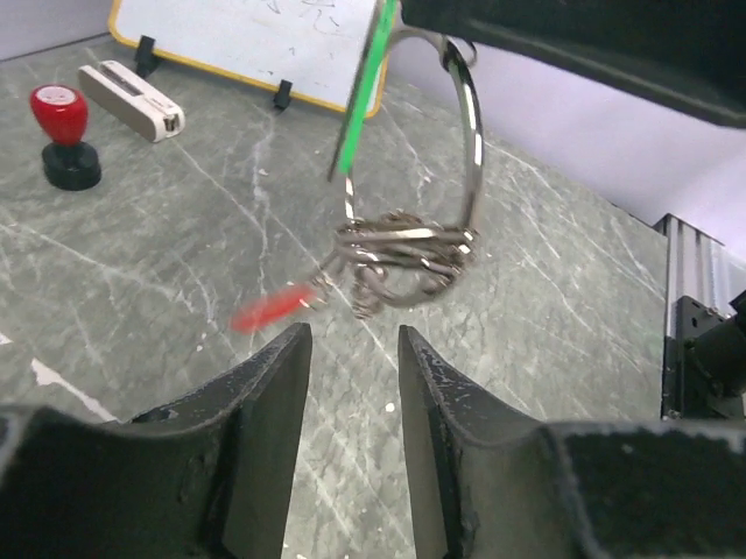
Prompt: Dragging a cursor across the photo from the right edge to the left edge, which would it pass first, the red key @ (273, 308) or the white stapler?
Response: the red key

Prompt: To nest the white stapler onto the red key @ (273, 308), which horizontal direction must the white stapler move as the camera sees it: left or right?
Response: right

